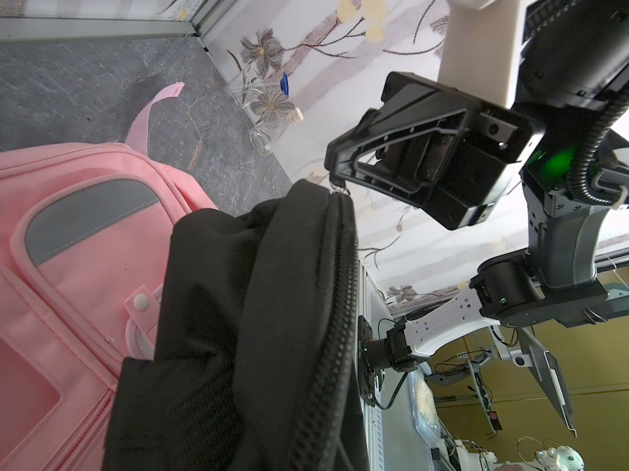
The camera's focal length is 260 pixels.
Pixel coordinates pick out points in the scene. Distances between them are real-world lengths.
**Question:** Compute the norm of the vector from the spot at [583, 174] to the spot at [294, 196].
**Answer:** 0.247 metres

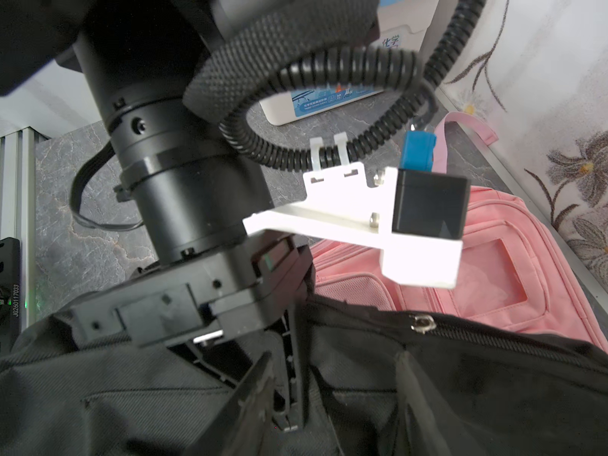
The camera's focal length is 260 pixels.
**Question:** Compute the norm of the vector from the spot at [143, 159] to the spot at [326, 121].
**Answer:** 0.402 metres

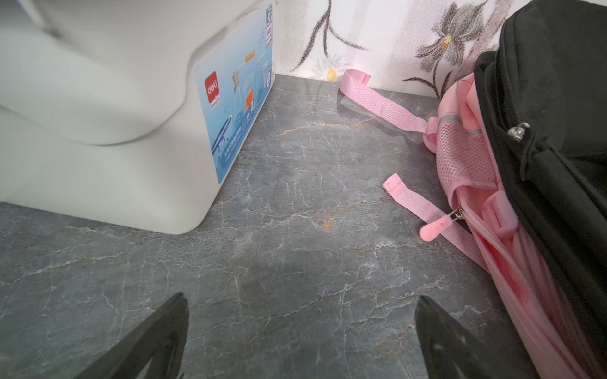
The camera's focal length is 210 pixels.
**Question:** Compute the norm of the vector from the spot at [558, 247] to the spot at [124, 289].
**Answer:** 0.288 metres

